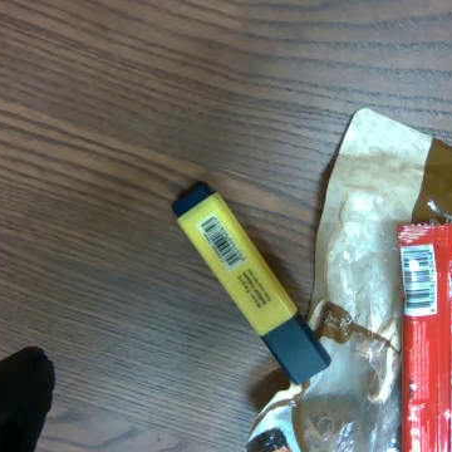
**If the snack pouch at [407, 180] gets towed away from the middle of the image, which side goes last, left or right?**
left

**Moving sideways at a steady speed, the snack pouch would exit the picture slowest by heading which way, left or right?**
left

